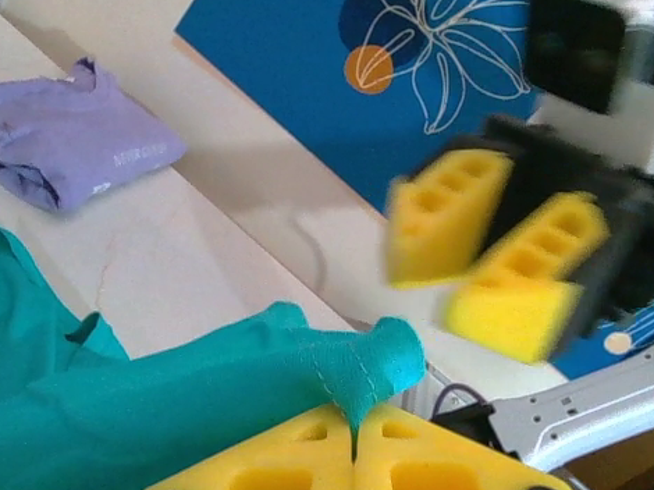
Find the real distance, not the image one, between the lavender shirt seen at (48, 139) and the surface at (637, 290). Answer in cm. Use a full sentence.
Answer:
In the real scene, the lavender shirt seen at (48, 139) and the surface at (637, 290) are separated by 50.0 cm, point to point.
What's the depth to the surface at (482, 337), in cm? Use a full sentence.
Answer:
From where the picture was taken, the surface at (482, 337) is about 16.7 cm away.
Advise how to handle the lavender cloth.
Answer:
Lift it gently from underneath so that it stays folded.
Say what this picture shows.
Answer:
A yellow gripper holds the edge of a teal garment over a pale surface, with a folded lavender cloth and a second yellow gripper also in view.
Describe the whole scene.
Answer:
In the foreground, yellow gripper fingers pinch the stitched edge of a teal piece of clothing, while a folded lavender cloth lies at the upper left on a pale surface. Another gripper with yellow fingers and a black body appears blurred on the right, and part of a robot arm is visible at the lower right. Behind them is a blue panel or mat with white flower outlines and an orange circle.
